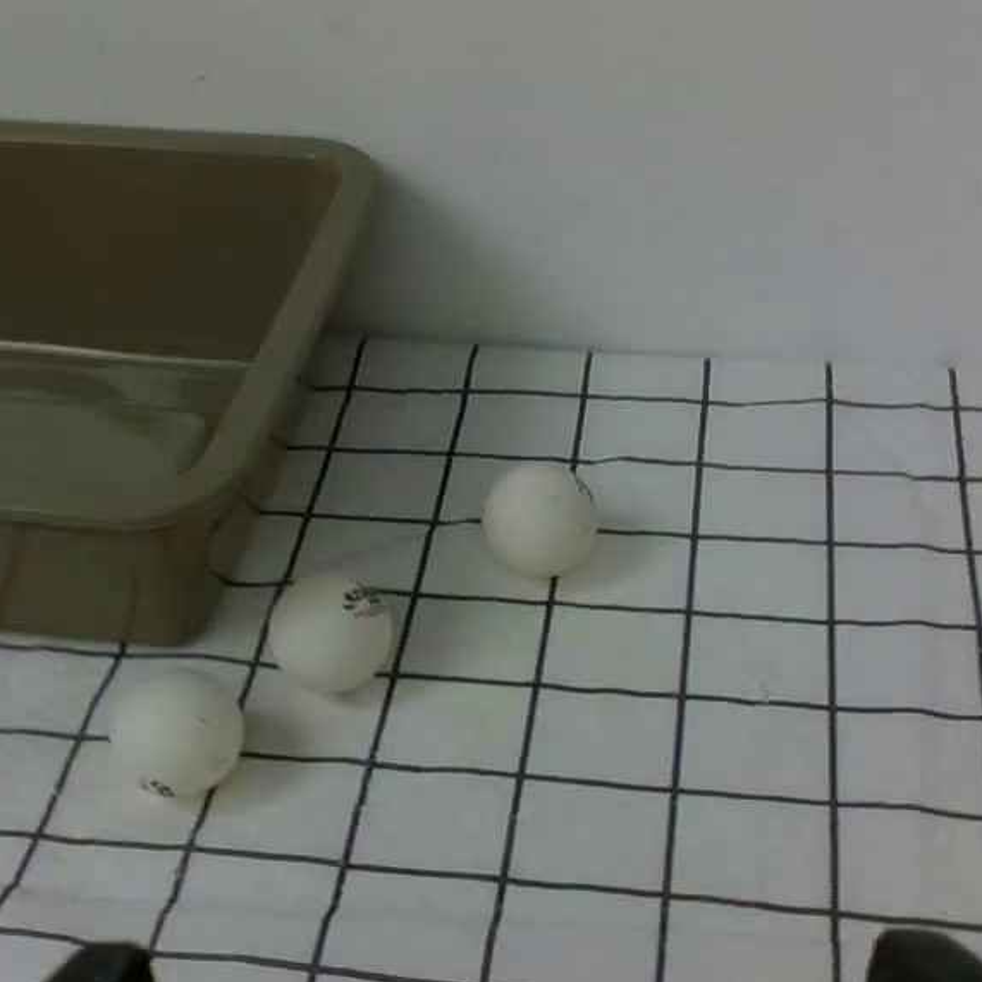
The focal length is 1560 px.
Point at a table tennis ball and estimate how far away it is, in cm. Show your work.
Position in the image: (542, 521)
Opposite edges: (484, 520), (597, 520)
Size in pixels = 597 − 484 = 113 px
Physical size ≈ 3.9 cm
Distance = focal length × physical size ÷ size in pixels = 1560 × 3.9 ÷ 113 = 53.8 cm
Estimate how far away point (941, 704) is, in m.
0.493
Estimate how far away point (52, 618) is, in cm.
52.4
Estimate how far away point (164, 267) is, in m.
0.628
